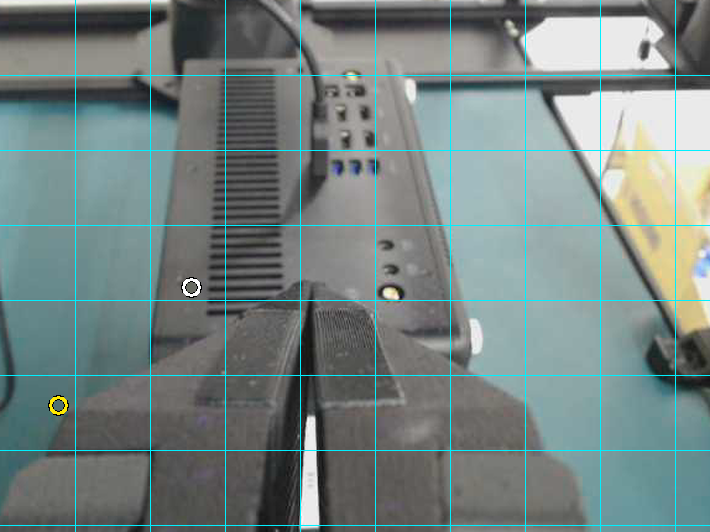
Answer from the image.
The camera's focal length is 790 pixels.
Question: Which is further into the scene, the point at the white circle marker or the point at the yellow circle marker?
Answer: The point at the yellow circle marker

